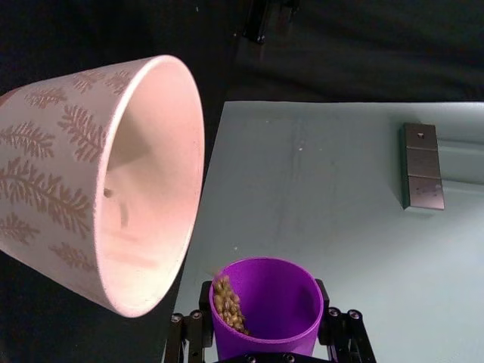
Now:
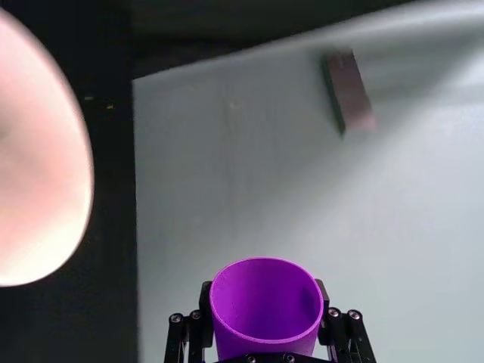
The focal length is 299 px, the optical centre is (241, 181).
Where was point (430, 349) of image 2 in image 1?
out of view
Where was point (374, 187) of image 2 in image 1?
[425, 270]
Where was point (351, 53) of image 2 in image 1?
[433, 128]
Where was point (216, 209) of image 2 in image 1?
[260, 242]
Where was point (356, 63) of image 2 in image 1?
[437, 140]
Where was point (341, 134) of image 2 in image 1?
[403, 206]
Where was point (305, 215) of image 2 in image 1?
[345, 275]
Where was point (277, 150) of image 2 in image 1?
[334, 203]
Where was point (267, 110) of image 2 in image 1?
[334, 162]
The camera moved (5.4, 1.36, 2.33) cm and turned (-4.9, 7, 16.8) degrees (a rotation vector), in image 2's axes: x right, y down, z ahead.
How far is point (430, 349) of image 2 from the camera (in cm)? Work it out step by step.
Match in image 1: out of view, so can't triangulate
Estimated depth ≈ 66.5 cm
